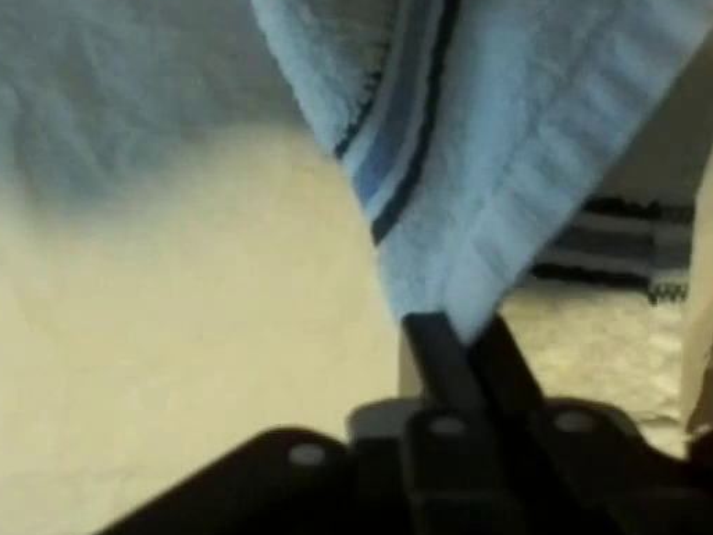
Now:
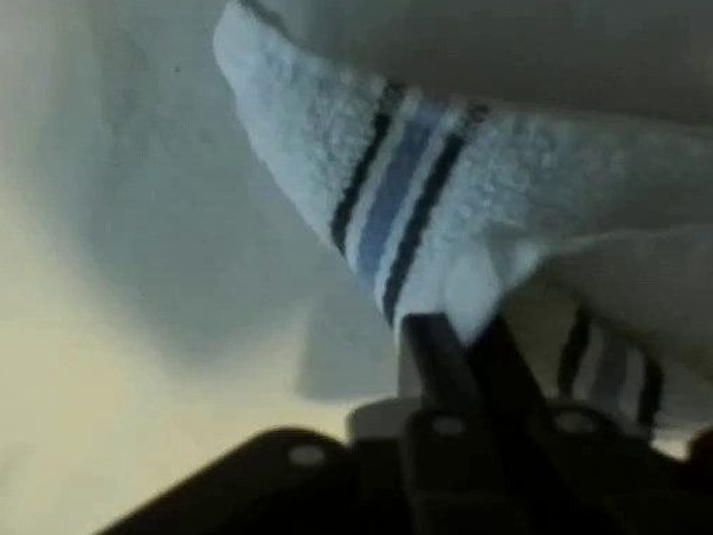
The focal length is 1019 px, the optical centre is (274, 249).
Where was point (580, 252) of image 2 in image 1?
moved
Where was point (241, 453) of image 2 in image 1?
on the gripper
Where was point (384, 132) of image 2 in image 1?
moved
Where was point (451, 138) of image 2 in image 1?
moved
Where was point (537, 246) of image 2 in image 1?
moved
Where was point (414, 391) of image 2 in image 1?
on the gripper
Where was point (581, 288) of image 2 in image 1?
moved
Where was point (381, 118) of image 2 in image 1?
moved
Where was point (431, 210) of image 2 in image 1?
moved
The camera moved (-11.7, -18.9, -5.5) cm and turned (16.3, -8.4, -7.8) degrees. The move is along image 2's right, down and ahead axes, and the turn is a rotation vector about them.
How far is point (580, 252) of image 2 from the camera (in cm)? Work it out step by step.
In image 1: it moved, so can't triangulate
Depth ~ 17.5 cm
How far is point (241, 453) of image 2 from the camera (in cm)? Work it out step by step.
In image 1: it moves with the camera, so can't triangulate
Depth ~ 12.0 cm
